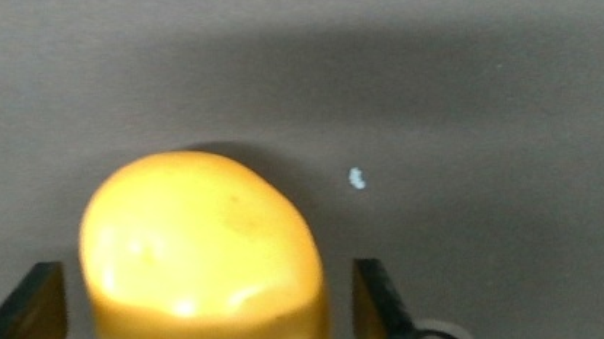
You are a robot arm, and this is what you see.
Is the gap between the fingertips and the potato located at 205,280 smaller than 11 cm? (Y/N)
Y
